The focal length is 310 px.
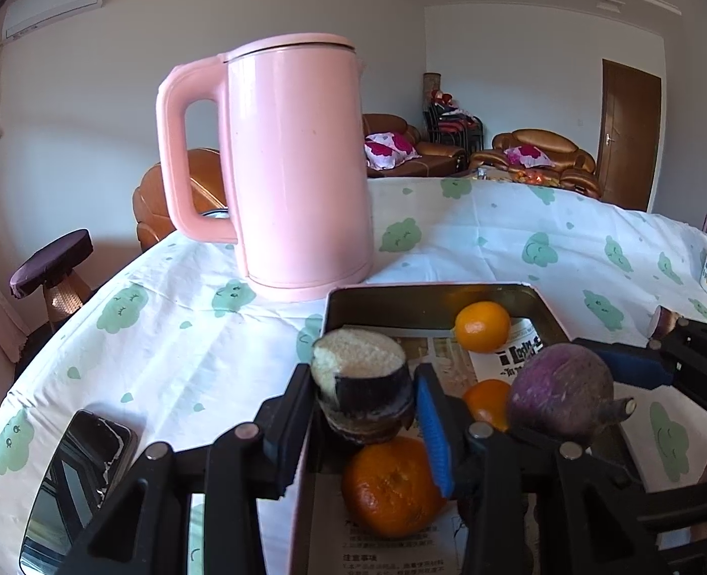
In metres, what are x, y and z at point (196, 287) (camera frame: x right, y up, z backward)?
(-0.165, 0.001, -0.294)

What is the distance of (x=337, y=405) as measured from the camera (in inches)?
3.96

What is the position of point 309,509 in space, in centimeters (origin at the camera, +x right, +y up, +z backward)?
(-2.1, -10.1, -11.3)

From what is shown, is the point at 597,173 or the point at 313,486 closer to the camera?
the point at 313,486

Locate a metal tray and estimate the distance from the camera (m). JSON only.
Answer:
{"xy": [422, 297], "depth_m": 0.210}

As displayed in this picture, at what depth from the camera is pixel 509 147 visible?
3153mm

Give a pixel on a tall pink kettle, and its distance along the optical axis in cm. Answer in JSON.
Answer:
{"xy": [291, 165], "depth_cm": 22.7}

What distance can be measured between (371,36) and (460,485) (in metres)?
4.042

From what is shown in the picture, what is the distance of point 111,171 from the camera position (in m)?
1.487

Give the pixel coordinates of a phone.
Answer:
[76,484]

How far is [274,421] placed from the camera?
8.0cm

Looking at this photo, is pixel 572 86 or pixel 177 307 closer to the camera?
pixel 177 307

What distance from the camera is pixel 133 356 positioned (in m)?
0.211

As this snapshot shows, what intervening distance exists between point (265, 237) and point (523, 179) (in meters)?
2.073

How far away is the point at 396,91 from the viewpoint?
132.30 inches

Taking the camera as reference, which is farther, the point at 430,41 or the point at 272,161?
the point at 430,41

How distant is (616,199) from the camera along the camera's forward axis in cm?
282.7

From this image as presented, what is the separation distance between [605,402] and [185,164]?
1.003ft

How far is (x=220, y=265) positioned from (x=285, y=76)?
0.708 feet

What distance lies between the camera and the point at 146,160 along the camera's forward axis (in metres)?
1.666
